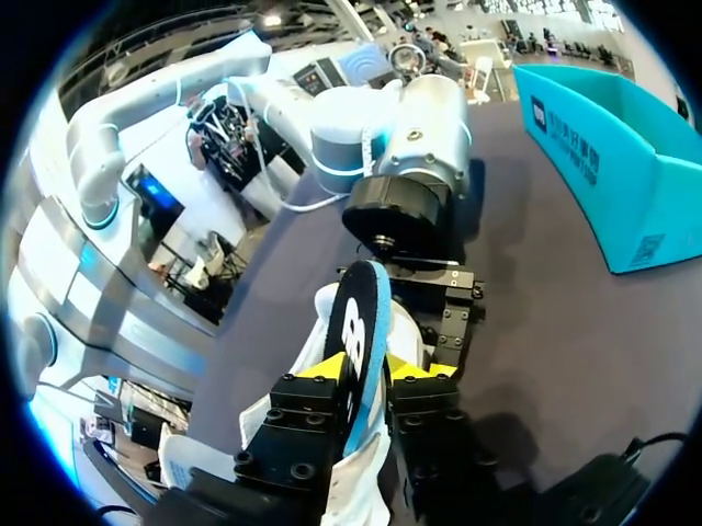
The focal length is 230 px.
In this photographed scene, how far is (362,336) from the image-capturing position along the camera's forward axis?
98 millimetres

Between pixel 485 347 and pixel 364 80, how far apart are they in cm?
310.6

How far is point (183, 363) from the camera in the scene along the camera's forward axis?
0.50 meters

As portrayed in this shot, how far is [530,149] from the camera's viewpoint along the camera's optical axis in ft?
0.95

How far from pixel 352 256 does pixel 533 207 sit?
0.26 m

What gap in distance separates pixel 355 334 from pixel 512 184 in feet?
1.01

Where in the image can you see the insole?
(362, 318)

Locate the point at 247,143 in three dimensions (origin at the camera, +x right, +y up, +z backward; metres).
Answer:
(-0.770, 0.819, -1.188)

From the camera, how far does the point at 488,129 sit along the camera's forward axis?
0.38 m

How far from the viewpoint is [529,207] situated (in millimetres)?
234

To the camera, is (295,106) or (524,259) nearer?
(524,259)

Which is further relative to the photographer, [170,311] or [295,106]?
[170,311]

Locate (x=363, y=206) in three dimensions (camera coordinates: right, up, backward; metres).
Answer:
(-0.002, 0.039, -0.141)

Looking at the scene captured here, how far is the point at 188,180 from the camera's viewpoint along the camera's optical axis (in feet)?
6.72

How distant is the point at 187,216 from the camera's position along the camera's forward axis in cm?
210.5

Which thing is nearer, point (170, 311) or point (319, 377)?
point (319, 377)

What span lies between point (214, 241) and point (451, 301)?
2.17 m

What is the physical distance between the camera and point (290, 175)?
4.767 ft
